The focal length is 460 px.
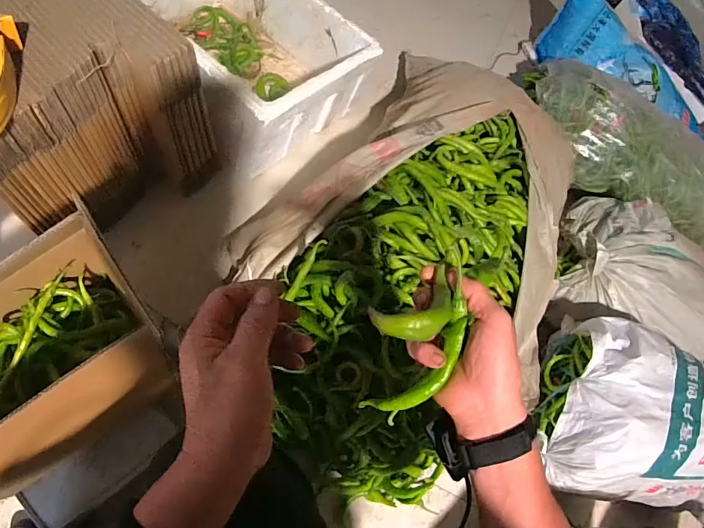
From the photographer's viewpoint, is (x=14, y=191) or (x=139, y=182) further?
(x=139, y=182)

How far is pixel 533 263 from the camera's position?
2.606 ft

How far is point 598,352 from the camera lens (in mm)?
772

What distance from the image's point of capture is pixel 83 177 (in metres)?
0.61

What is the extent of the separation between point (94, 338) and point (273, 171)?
0.55 meters

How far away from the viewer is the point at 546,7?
164.6 centimetres

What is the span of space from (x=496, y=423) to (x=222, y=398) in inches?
8.89

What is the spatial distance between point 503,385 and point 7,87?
1.917 feet

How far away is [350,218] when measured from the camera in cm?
77.1

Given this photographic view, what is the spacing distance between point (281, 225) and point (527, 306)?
0.47 meters

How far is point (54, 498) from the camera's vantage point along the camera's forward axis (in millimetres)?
516

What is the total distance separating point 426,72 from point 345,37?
0.784 ft

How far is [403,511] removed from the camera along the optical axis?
2.602 ft

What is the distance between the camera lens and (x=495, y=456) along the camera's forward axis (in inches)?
13.78

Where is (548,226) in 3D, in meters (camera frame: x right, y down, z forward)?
(0.375, -0.073, 0.816)

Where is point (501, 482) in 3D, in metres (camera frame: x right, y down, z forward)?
(0.133, 0.183, 0.348)

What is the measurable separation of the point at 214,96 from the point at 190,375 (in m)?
0.67

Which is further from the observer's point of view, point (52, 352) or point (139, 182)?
point (139, 182)

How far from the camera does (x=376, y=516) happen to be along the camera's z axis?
2.542 ft

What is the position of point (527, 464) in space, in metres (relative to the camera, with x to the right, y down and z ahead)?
(0.155, 0.168, 0.346)
